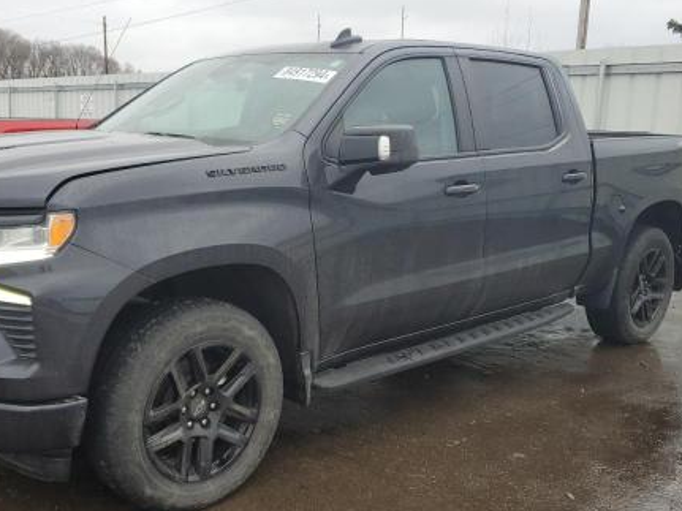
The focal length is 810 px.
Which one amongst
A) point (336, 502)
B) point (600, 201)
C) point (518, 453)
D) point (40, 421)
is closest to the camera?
point (40, 421)

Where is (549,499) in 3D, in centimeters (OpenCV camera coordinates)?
(89, 104, 348)

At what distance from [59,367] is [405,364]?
1805 mm

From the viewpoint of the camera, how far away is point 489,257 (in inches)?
170

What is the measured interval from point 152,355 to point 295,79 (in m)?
1.59

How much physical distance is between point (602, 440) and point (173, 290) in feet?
7.77

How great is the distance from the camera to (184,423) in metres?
3.06

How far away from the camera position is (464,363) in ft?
18.0

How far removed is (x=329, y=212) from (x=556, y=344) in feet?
10.5

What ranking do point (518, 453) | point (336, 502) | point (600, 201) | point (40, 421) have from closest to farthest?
point (40, 421) < point (336, 502) < point (518, 453) < point (600, 201)

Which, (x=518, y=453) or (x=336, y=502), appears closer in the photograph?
(x=336, y=502)

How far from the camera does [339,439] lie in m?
4.04

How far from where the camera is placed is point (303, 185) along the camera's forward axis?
132 inches

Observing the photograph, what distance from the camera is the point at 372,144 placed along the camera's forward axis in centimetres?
338

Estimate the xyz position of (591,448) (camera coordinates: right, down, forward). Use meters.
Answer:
(1.23, 0.96, 4.08)

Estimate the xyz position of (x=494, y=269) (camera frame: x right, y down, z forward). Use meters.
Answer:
(0.81, 0.08, 4.37)

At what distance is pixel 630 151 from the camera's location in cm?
534

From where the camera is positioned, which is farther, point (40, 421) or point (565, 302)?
point (565, 302)

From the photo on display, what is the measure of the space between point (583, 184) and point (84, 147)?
3.00 metres

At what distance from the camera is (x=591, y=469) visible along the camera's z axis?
150 inches

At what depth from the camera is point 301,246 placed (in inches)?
131

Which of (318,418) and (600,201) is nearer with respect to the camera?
(318,418)

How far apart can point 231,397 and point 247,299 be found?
452mm
